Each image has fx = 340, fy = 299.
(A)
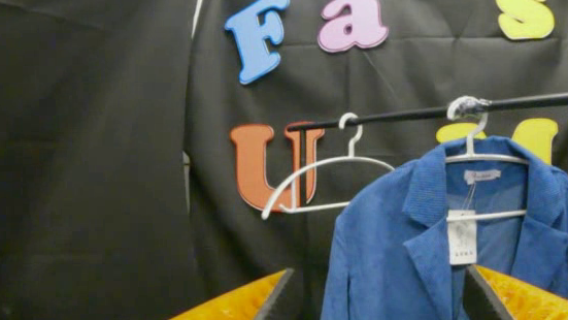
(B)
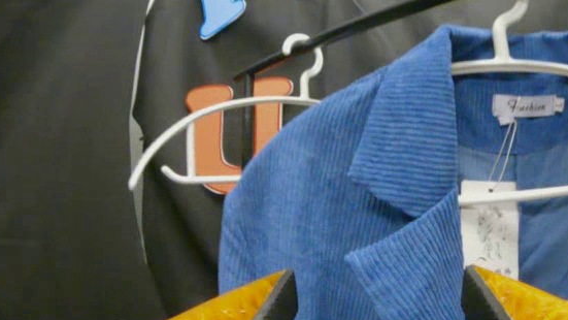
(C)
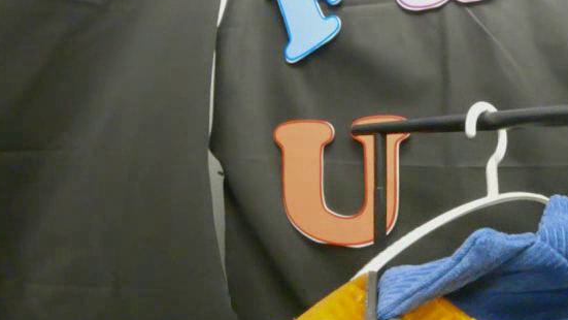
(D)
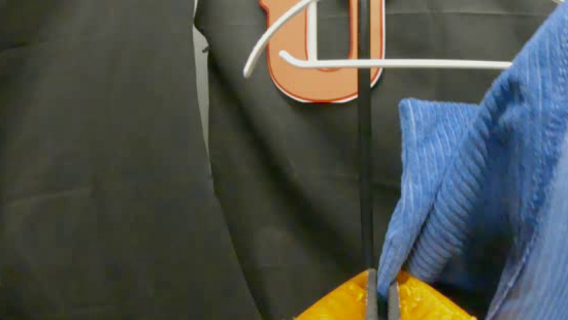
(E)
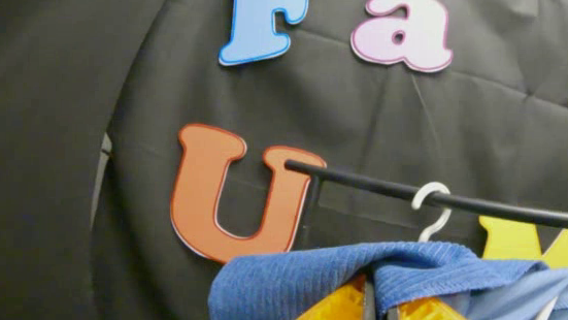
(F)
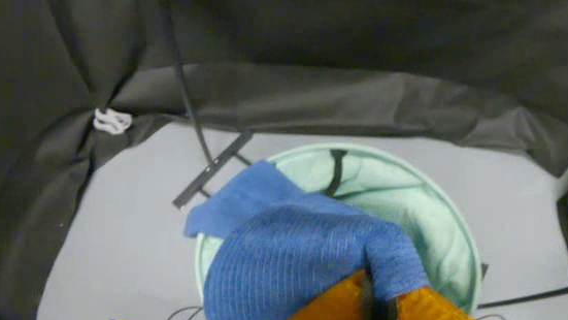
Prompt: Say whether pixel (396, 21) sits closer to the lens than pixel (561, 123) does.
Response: Yep

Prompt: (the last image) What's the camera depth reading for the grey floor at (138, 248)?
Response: Roughly 69.2cm

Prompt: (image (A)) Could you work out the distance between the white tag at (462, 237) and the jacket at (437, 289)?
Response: Roughly 8.9cm

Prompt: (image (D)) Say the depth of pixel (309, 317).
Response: Roughly 10.3cm

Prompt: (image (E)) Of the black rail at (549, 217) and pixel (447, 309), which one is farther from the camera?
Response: The black rail at (549, 217)

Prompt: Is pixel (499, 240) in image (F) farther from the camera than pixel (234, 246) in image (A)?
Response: Nope

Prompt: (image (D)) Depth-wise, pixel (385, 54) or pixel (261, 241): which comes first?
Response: Pixel (385, 54)

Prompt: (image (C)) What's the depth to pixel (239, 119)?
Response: Roughly 75.5cm

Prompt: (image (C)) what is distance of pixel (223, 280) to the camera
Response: Roughly 74.8cm

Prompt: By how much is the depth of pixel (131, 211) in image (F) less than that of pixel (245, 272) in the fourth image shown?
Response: 14.4cm

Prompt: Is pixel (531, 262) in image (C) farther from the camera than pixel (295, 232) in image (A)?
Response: Nope

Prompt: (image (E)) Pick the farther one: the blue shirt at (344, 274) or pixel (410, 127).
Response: Pixel (410, 127)

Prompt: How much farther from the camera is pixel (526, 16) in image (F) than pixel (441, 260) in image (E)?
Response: 40.6cm

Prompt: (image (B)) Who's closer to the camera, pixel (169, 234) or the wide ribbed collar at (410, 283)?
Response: The wide ribbed collar at (410, 283)

